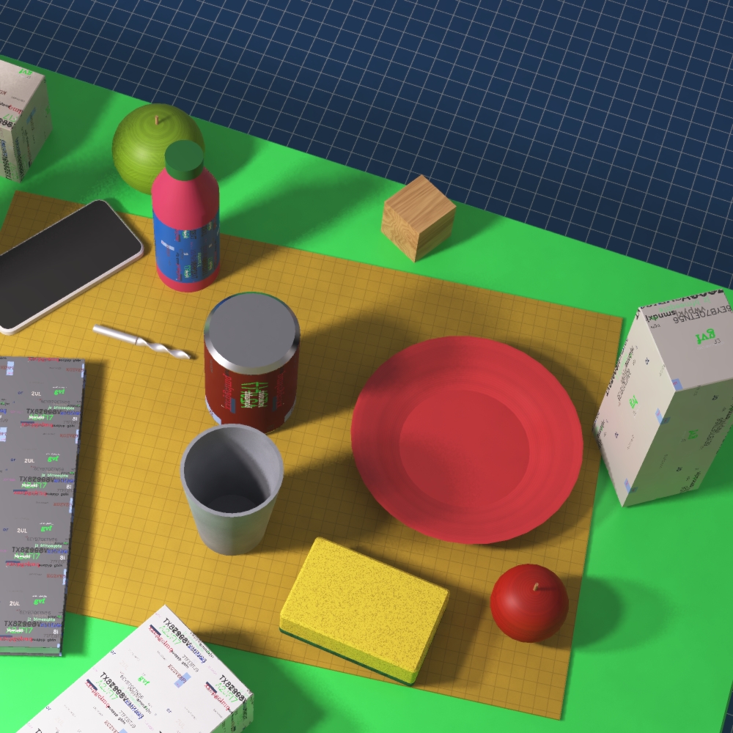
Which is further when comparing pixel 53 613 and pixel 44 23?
pixel 44 23

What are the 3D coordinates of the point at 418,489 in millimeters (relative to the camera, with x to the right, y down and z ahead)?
(42, 98, 1418)

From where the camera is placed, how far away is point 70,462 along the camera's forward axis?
139.3 cm

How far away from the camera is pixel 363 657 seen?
1329mm

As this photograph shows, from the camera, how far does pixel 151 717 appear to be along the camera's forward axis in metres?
1.255

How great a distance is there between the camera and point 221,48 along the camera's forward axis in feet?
7.943

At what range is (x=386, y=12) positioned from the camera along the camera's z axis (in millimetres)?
2472

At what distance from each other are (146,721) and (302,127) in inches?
49.28

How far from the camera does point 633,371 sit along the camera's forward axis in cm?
133.1

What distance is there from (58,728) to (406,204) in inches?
20.99

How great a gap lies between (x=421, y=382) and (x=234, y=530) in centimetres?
22.6

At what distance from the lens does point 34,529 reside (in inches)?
53.67

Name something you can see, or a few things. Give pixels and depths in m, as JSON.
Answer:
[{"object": "phone", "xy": [63, 263], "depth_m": 1.495}, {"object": "block", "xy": [418, 218], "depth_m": 1.500}]

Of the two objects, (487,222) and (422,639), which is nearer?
(422,639)

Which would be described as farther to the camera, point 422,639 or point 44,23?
point 44,23

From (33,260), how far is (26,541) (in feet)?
0.861

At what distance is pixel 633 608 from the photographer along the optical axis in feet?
4.554

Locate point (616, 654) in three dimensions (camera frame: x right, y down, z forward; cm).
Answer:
(19.3, 22.2, 136.8)
